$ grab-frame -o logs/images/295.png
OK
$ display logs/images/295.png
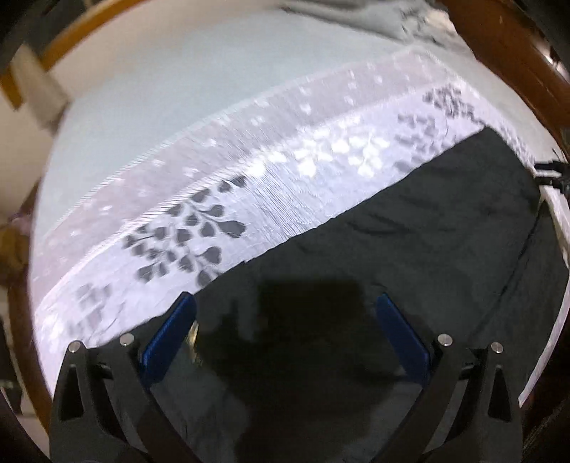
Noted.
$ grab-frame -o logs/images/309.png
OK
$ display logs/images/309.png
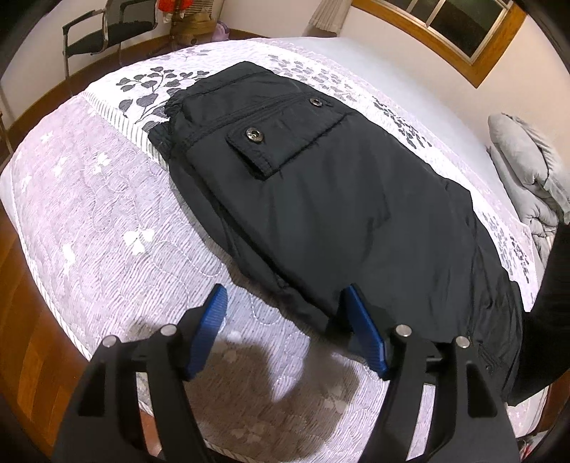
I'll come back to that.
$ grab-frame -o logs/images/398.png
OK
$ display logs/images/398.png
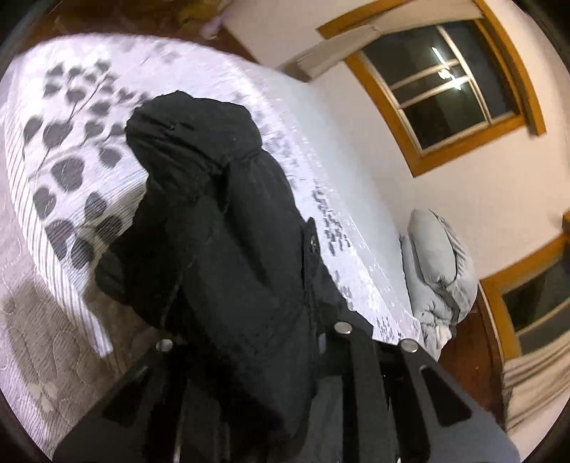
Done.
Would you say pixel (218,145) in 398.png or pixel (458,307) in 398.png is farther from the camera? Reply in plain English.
Pixel (458,307) in 398.png is farther.
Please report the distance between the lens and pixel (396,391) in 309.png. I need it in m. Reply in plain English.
Pixel (396,391) in 309.png sits about 0.044 meters away.
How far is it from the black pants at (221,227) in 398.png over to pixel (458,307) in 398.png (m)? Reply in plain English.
Just about 1.514 meters.
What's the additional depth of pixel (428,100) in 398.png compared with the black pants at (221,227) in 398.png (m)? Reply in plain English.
Estimated 1.340 meters.
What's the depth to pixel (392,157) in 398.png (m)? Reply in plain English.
1.768 meters.
